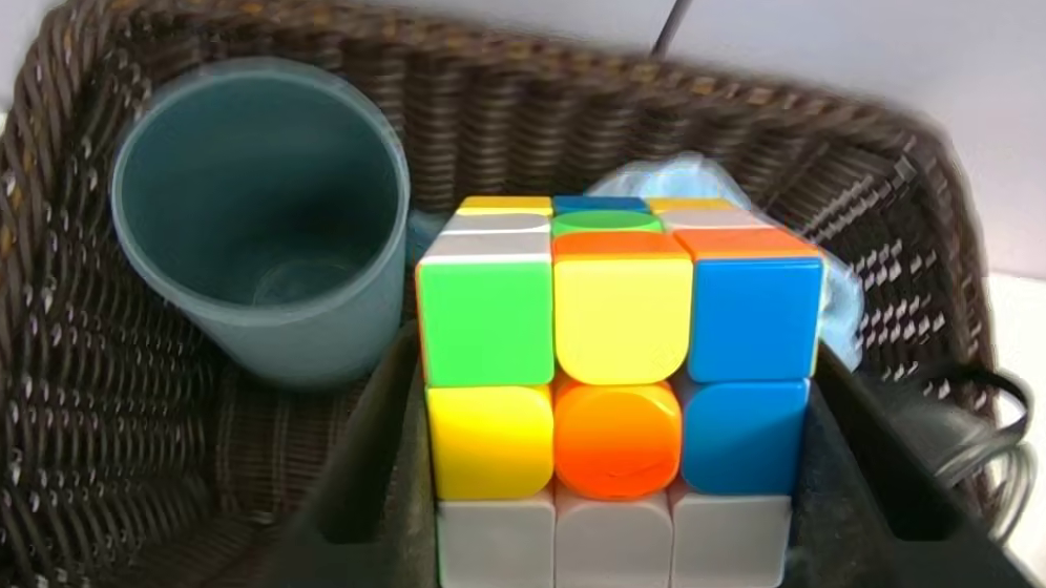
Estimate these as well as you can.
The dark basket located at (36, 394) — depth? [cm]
18.6 centimetres
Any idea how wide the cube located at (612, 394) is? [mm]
18 millimetres
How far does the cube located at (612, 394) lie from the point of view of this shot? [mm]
93 millimetres
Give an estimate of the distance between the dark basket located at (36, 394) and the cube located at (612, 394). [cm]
17.6 centimetres
